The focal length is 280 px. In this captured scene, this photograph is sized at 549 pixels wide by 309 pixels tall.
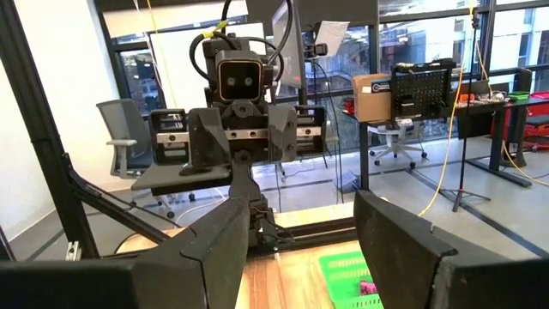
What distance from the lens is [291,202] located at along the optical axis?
2.716 metres

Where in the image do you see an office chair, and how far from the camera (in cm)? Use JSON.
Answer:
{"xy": [129, 147], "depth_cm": 253.5}

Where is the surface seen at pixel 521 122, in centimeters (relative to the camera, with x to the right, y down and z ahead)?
(245.3, -32.4, 279.2)

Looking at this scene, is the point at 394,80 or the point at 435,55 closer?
the point at 394,80

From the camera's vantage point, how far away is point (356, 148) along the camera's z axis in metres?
3.582

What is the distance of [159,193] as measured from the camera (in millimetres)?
1024

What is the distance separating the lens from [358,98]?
88.93 inches

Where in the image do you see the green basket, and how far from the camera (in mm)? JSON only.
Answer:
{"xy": [348, 270], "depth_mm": 534}

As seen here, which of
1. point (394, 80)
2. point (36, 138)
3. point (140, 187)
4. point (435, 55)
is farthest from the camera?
point (435, 55)

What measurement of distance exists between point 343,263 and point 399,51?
3667 millimetres

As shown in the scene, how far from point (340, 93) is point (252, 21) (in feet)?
4.539

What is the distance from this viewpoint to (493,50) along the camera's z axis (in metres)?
3.674

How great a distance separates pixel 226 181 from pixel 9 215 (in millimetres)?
2735

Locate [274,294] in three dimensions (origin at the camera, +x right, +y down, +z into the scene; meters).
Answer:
(-0.009, 0.269, 0.529)

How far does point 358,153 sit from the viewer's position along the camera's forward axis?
11.749 feet

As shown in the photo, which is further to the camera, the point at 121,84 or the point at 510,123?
the point at 121,84

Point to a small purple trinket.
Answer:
(367,287)

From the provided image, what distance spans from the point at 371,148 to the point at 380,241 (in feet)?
12.144

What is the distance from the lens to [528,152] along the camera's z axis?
10.600 feet

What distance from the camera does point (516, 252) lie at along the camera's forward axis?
174.0 cm
